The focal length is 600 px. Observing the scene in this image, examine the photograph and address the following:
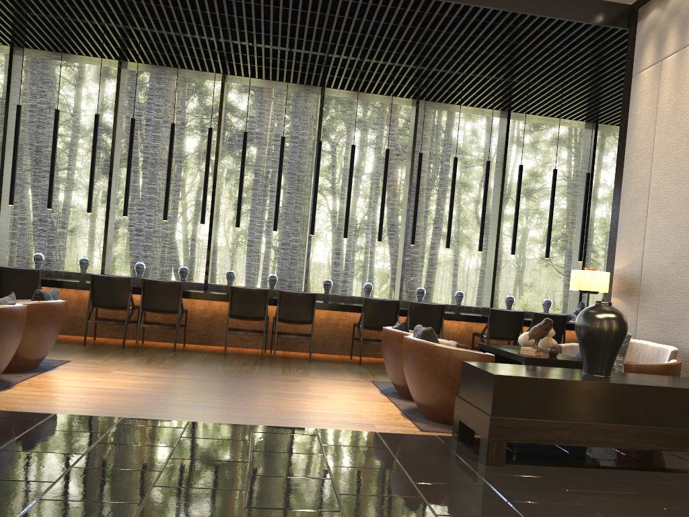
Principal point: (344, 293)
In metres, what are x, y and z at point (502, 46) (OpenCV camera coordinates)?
(1.91, -2.98, 7.17)

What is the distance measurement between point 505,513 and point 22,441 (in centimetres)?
240

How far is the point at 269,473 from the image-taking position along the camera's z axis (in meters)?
2.89

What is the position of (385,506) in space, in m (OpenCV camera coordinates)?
(0.18, 0.93, 2.59)

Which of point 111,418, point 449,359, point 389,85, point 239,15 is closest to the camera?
point 111,418

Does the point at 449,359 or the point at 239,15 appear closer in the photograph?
the point at 449,359

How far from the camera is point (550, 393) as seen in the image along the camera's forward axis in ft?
11.2

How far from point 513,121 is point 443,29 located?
324cm

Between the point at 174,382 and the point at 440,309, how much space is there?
3580 mm

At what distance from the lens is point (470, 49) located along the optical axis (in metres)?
7.39

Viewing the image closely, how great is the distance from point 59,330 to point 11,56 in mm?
5549

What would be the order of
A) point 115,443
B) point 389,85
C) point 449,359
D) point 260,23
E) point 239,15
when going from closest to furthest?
point 115,443, point 449,359, point 239,15, point 260,23, point 389,85

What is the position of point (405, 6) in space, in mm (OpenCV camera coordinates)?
(661, -3119, 6468)

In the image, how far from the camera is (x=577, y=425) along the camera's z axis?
343 centimetres

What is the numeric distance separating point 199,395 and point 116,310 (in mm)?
3589

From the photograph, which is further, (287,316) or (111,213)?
(111,213)

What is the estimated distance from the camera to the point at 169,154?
771cm

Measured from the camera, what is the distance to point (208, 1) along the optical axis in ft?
21.8

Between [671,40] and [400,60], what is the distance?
12.1ft

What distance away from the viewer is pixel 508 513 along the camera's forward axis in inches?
104

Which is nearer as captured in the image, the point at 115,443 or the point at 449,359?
the point at 115,443

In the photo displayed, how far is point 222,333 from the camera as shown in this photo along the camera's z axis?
309 inches

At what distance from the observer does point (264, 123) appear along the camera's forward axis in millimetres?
9080
